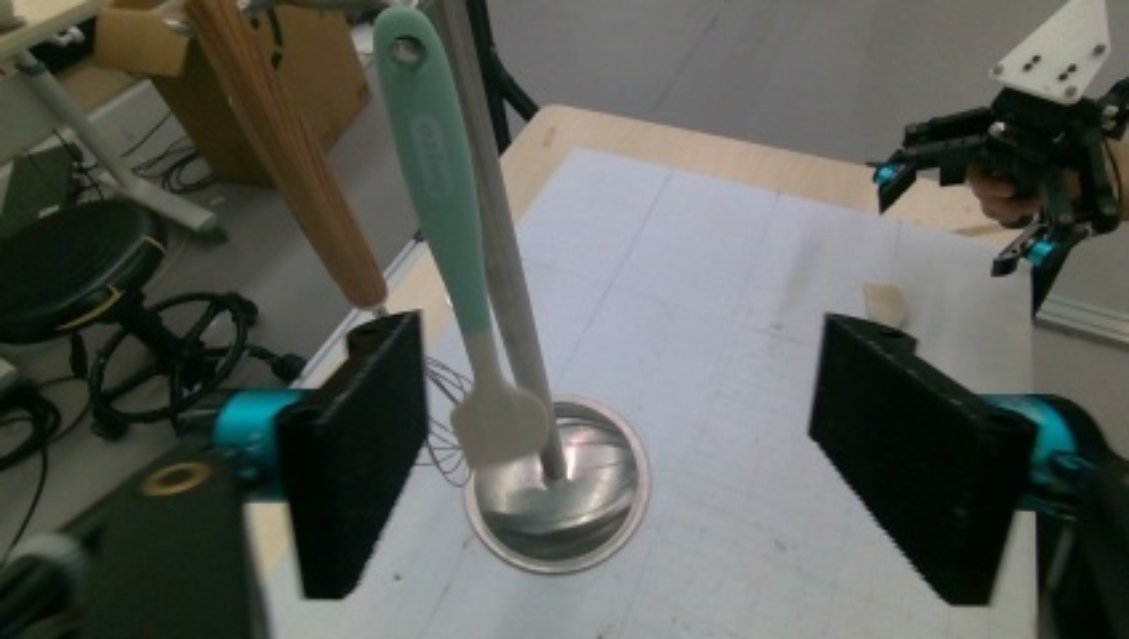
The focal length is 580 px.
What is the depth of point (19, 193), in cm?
170.9
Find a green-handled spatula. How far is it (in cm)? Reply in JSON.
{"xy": [438, 142], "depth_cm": 13.9}
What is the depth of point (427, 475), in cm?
47.3
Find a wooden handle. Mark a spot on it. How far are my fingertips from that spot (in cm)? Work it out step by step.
Where the fingertips would meet: pixel (614, 357), depth: about 11.4 cm
Wooden handle: pixel (283, 139), depth: about 16.1 cm
Ahead = object depth - fingertip depth = 16.1 - 11.4 = 4.7 cm
Right of the fingertips: about -8.9 cm
Down from the fingertips: about -5.8 cm
Straight-line distance = sqrt(ahead^2 + right^2 + down^2) = sqrt(4.7^2 + (-8.9)^2 + (-5.8)^2) = 11.6 cm
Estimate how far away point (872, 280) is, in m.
0.559
